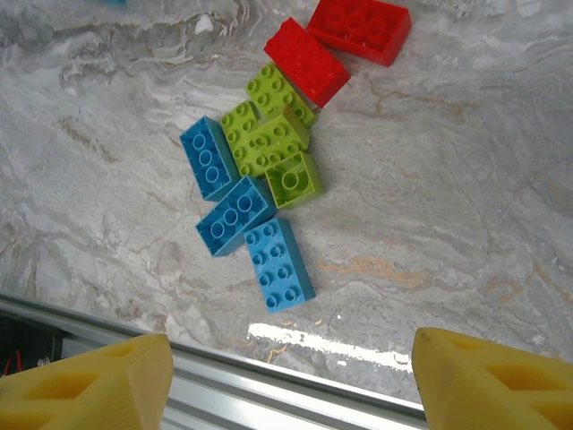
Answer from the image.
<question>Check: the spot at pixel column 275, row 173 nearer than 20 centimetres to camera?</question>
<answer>no</answer>
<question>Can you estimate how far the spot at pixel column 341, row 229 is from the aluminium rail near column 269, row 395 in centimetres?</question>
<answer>14.3 centimetres</answer>
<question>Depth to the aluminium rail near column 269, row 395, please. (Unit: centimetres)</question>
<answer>27.3 centimetres</answer>
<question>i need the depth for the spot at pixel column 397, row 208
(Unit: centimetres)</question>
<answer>23.6 centimetres</answer>
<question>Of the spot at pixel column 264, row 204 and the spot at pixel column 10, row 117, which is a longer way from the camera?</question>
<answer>the spot at pixel column 10, row 117</answer>
